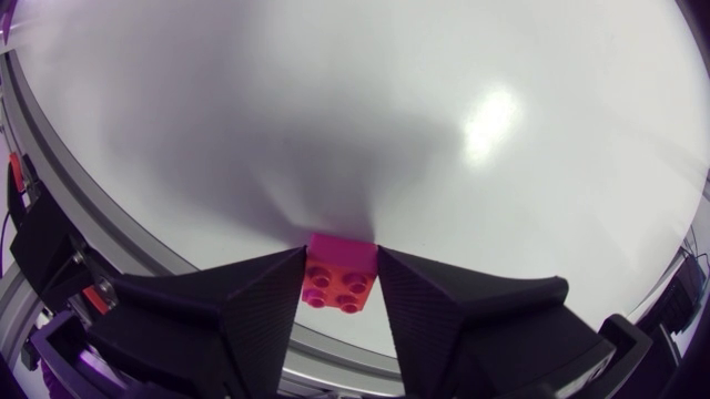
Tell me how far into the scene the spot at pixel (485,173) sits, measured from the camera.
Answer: Looks like 9.9 cm.
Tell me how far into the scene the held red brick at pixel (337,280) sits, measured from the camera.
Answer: Looks like 13.2 cm.
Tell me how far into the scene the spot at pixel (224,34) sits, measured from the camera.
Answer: Looks like 7.7 cm.
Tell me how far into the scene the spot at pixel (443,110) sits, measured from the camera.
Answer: Looks like 8.8 cm.
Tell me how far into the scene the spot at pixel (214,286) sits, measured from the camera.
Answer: Looks like 6.0 cm.
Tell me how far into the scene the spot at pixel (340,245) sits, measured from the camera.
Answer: Looks like 11.4 cm.
